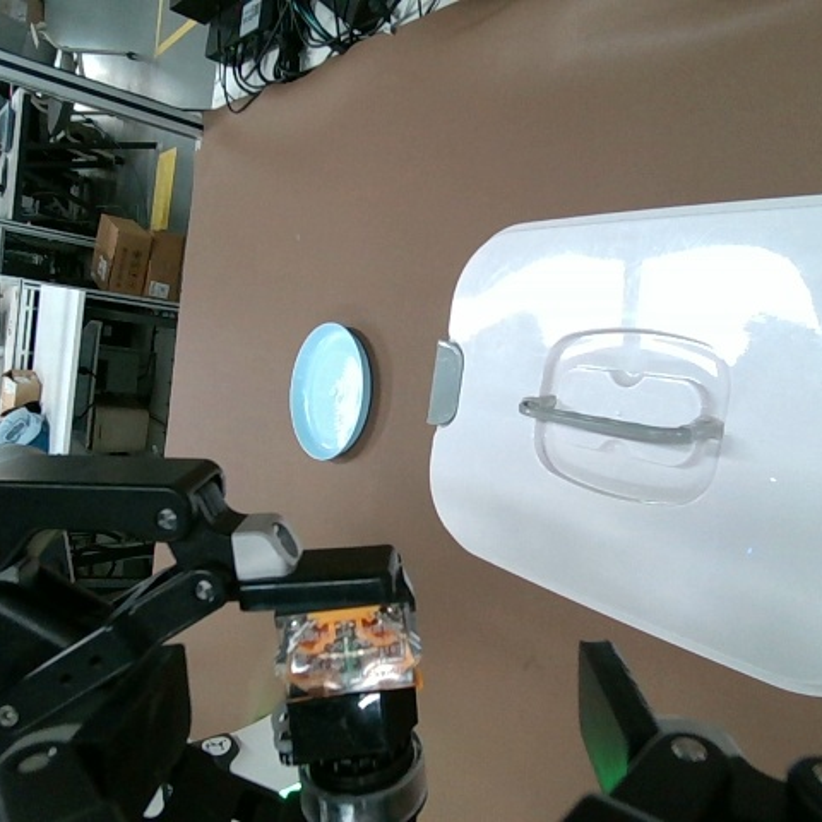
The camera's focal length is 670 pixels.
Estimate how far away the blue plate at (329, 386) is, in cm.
90.5
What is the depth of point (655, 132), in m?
0.556
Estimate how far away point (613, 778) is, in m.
0.118
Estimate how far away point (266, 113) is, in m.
1.143
